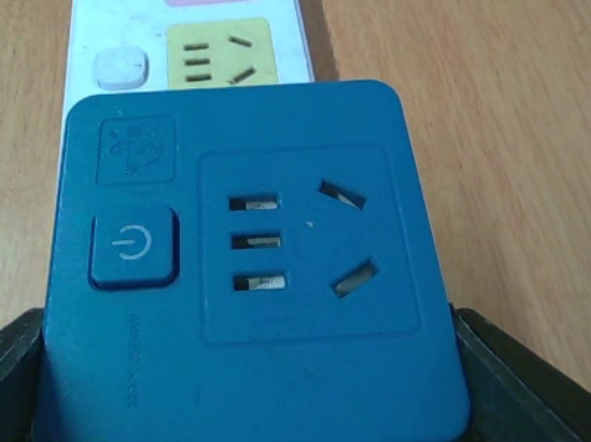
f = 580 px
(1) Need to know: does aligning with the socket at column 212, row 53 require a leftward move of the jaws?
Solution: yep
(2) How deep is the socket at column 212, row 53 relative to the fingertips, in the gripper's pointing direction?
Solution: Only counting the approach direction, the socket at column 212, row 53 is forward of the fingertip plane by 107 mm.
